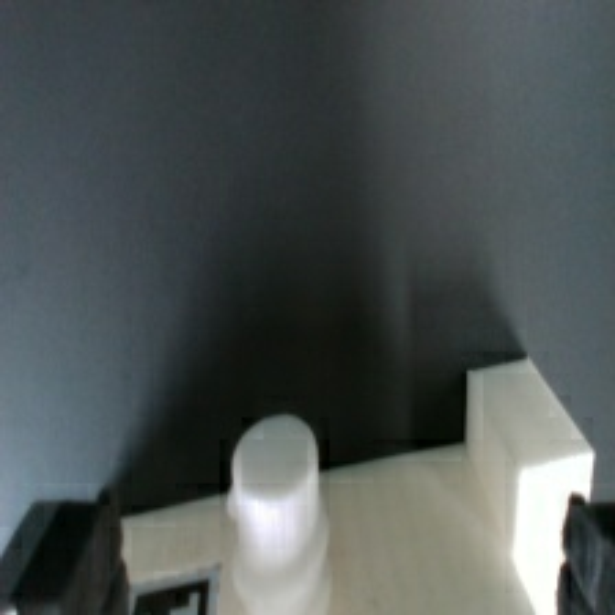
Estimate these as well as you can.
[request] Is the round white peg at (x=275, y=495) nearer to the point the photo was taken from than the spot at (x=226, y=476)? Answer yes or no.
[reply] Yes.
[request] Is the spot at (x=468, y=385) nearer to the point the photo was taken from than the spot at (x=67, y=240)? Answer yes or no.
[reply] No.
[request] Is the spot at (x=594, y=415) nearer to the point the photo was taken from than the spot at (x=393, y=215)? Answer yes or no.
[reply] No.
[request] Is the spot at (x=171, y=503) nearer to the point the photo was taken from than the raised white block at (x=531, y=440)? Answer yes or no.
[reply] No.
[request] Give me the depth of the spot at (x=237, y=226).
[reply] 4.7 inches.
